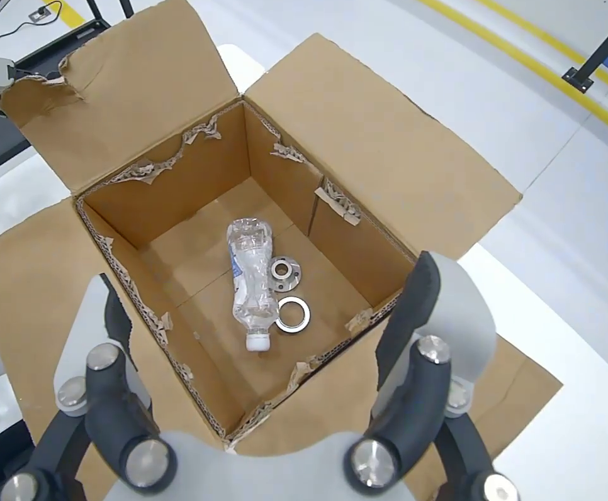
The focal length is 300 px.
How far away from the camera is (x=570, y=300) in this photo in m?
1.114

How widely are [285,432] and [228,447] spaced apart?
4.5cm

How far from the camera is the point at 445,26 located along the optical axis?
171.6 cm

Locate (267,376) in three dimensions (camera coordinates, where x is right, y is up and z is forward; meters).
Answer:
(-0.049, -0.166, 0.395)

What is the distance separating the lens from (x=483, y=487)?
2.76 inches

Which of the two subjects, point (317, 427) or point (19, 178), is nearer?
point (317, 427)

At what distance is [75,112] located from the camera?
28.7cm

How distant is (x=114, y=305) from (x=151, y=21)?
1.159ft

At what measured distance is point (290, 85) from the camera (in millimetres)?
352

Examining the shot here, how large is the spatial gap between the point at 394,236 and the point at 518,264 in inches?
42.81

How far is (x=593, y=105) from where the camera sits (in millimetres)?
1546

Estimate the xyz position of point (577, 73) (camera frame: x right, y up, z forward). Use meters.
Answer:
(1.446, 0.925, 1.579)

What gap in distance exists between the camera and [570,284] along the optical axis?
1140 mm

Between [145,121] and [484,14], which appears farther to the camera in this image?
[484,14]

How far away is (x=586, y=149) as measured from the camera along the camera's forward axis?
143.0cm

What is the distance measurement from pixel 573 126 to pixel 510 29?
728 millimetres

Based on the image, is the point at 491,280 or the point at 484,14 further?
the point at 484,14

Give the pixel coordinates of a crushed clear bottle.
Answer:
(250, 278)
